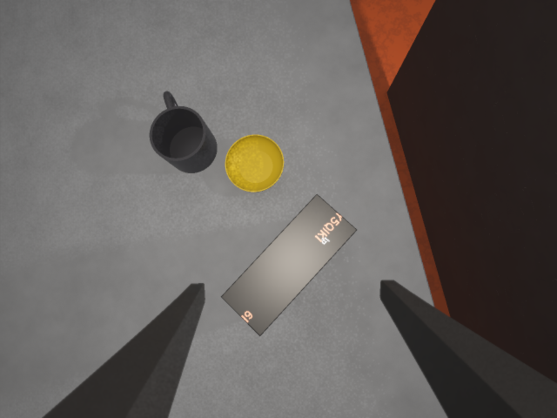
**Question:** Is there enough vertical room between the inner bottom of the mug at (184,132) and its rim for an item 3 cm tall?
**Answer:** Yes.

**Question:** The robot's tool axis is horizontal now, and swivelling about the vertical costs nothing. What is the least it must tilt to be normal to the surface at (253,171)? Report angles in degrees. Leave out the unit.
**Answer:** 90

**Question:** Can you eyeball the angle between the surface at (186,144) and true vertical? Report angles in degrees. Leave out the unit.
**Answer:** 90

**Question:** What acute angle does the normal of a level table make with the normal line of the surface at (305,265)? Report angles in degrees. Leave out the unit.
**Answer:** 0

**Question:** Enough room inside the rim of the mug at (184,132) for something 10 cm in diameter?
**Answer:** No.

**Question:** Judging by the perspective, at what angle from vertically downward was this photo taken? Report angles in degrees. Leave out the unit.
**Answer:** 9

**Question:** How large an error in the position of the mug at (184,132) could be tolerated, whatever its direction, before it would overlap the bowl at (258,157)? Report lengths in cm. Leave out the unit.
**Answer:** 2

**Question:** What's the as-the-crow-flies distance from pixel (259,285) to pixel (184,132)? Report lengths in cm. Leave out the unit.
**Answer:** 31

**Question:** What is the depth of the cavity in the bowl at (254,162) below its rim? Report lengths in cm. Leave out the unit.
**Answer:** 2

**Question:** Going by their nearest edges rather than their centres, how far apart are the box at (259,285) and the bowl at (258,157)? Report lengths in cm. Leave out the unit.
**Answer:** 7

